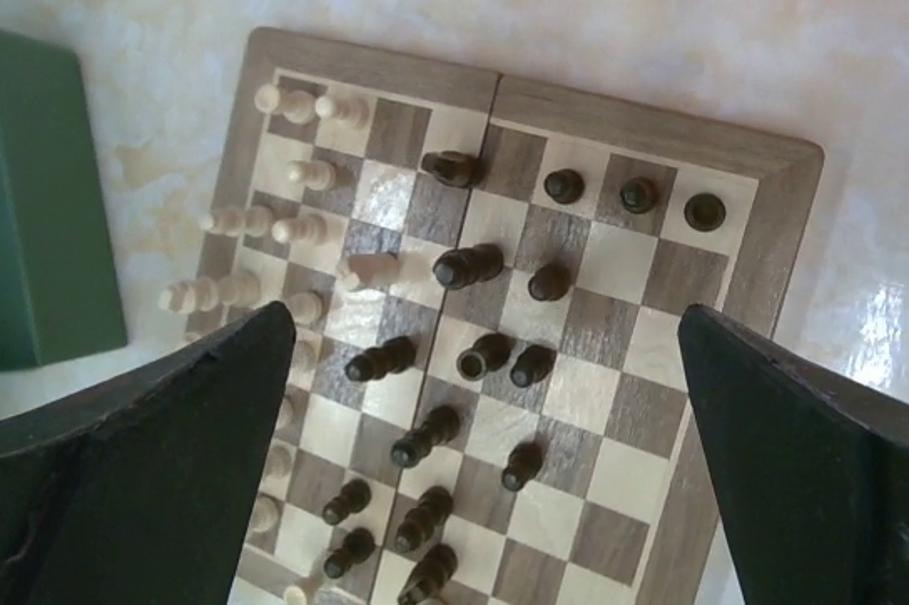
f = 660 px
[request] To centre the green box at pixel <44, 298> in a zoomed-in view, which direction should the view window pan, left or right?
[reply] left
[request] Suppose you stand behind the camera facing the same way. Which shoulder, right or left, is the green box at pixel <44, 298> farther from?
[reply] right
